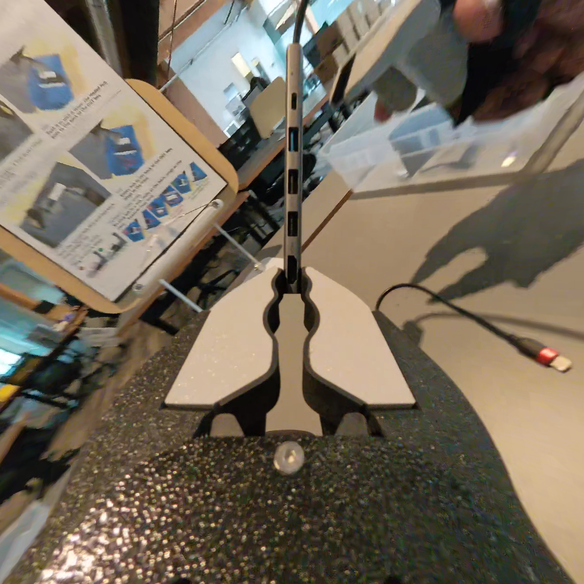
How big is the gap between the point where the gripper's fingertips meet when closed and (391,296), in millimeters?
173

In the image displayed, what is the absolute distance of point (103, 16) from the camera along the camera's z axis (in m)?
2.816

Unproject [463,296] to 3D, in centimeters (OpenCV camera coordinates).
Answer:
(15.5, 0.4, 22.2)

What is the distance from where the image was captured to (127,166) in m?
0.395

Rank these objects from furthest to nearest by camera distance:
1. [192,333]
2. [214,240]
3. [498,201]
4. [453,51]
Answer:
[214,240], [498,201], [453,51], [192,333]

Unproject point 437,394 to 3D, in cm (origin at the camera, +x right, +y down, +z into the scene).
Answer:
(3.8, 2.7, 6.5)

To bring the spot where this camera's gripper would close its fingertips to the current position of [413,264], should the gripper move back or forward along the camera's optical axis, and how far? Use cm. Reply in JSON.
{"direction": "forward", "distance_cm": 13.9}

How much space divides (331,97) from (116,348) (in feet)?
17.364

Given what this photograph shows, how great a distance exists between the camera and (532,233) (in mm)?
218

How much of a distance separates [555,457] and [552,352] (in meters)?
0.060

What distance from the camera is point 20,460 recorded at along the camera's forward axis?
1694mm

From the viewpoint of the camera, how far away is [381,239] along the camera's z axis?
34.5 cm

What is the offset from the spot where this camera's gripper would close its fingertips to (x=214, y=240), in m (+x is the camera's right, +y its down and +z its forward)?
(-0.523, -0.336, 1.508)

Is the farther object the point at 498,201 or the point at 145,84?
the point at 145,84

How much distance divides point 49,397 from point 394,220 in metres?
5.429

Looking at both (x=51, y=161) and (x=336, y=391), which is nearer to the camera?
(x=336, y=391)

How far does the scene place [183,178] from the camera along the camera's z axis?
16.53 inches

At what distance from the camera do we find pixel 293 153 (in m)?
0.122

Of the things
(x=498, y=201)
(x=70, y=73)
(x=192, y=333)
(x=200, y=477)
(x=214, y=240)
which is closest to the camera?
(x=200, y=477)

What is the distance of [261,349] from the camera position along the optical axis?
7.8 centimetres

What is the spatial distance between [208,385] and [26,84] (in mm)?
555

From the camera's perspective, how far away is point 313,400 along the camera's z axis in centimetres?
7.3

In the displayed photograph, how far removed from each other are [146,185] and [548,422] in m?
0.536

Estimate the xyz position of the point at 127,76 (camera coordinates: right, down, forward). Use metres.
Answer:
(-3.218, -4.224, 4.795)

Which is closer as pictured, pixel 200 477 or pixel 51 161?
pixel 200 477

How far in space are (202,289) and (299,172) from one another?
8.457 feet

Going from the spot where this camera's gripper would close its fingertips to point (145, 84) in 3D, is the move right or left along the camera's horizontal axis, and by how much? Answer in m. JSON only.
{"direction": "left", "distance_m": 0.233}
